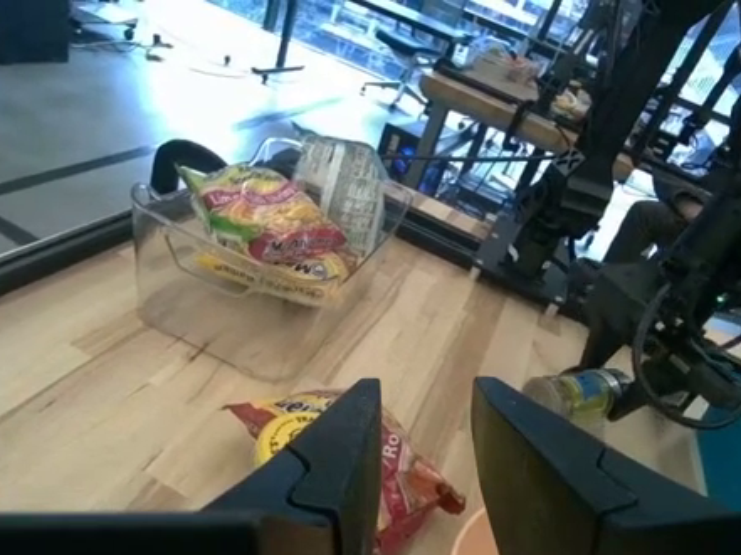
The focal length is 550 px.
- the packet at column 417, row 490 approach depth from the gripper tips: 18.9 cm
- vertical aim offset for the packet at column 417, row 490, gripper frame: down 17.1 cm
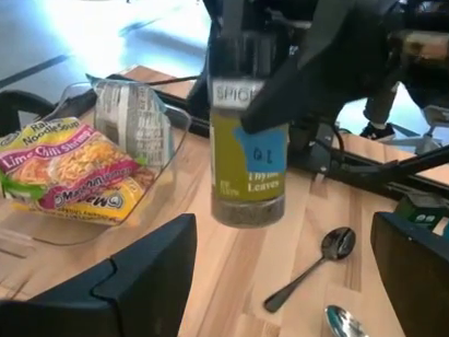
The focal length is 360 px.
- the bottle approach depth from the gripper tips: 7.8 cm
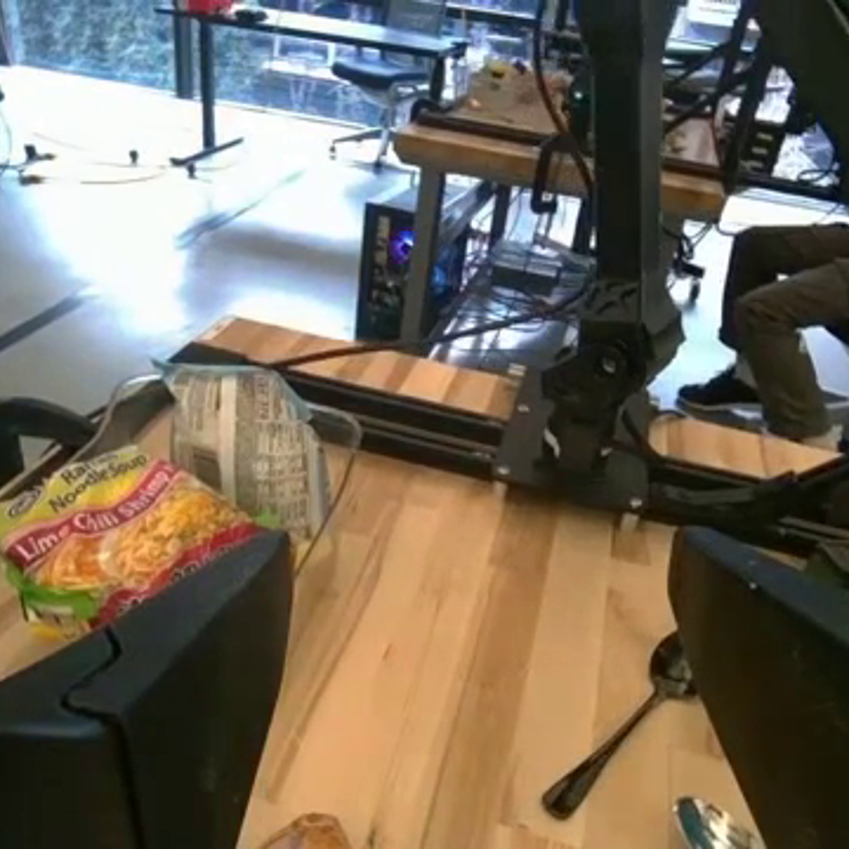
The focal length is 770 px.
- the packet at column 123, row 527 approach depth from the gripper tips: 27.5 cm
